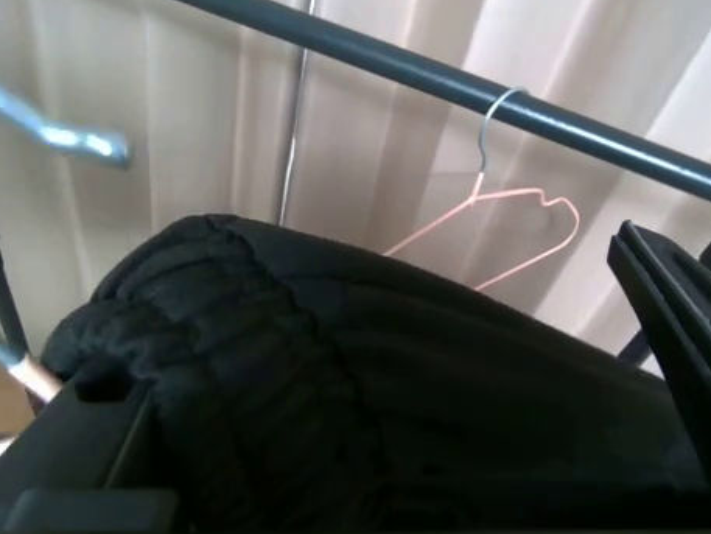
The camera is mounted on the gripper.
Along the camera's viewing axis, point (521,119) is 0.332m out.
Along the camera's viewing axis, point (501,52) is 0.549m out.
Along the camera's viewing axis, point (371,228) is 0.769m out.
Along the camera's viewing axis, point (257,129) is 0.710m out.
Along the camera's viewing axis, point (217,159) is 0.776m out.
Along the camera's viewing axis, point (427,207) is 0.700m out.
